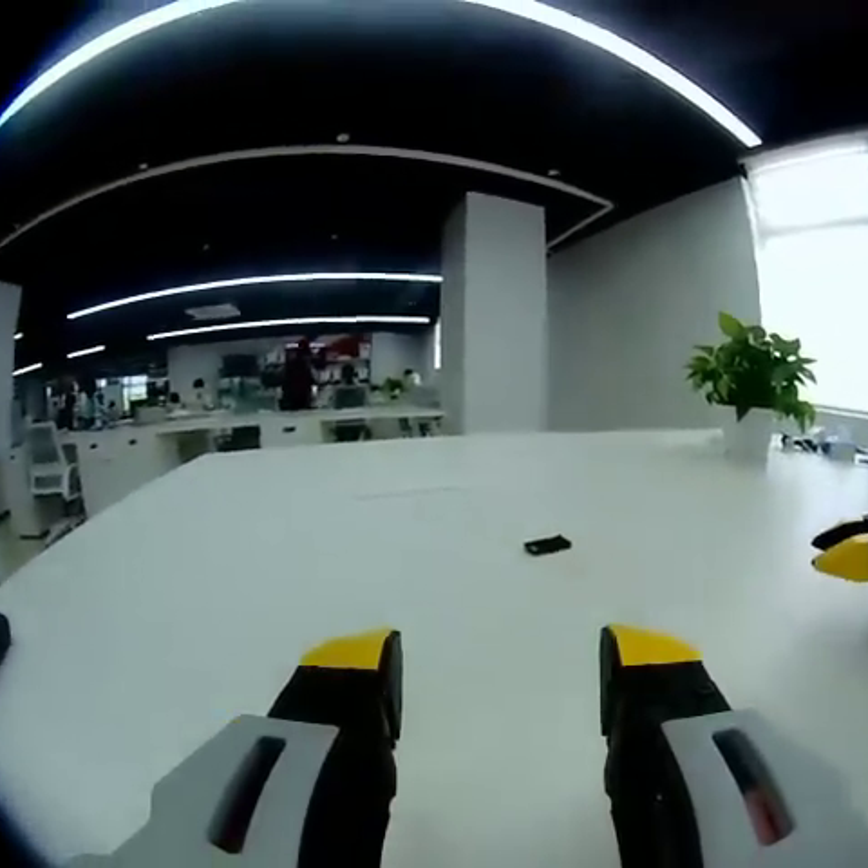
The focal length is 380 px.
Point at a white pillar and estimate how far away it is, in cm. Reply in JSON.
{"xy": [492, 310], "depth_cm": 280.6}
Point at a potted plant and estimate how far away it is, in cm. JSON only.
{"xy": [754, 377], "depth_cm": 71.8}
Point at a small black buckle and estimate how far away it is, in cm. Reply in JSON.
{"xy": [547, 545], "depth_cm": 32.2}
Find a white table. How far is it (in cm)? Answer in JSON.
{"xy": [434, 541], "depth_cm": 32.6}
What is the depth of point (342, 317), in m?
4.613
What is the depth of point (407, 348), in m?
4.821
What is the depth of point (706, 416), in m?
2.264
